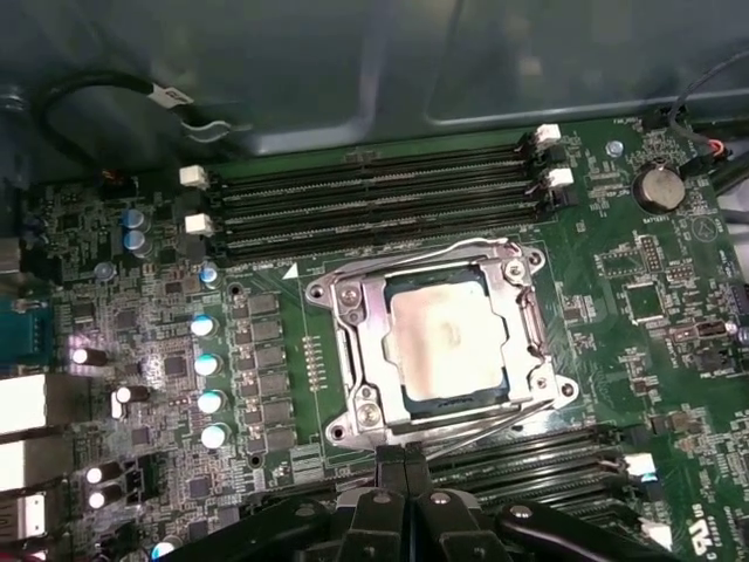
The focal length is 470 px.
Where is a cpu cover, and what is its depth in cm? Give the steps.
Position in the image: (516, 334)
Endpoints: (342, 370), (543, 330)
Size in pixels = sqrt((543 - 342)^2 + (370 - 330)^2) = 205 px
Actual size: about 8.3 cm
Distance = focal length * actual size / size in pixels = 470 * 8.3 / 205 = 19.0 cm
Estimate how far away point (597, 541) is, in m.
0.09
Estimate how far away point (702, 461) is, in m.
0.19
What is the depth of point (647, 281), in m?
0.20
